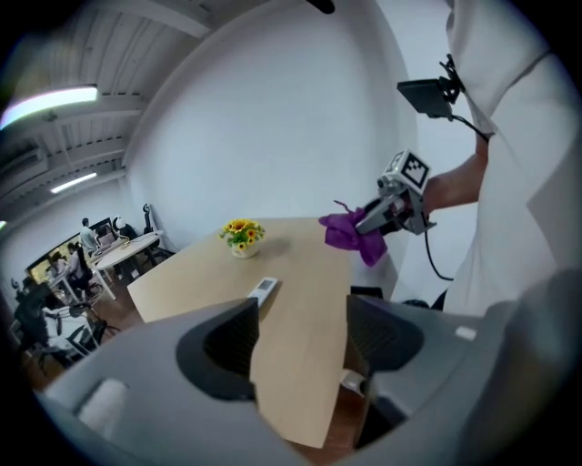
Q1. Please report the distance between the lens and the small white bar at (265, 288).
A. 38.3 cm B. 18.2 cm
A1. A. 38.3 cm

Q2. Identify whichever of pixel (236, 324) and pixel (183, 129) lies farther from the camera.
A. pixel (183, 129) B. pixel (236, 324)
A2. A. pixel (183, 129)

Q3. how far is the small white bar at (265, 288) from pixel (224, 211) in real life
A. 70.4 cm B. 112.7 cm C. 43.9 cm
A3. B. 112.7 cm

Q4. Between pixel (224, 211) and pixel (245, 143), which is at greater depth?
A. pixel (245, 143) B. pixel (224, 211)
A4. B. pixel (224, 211)

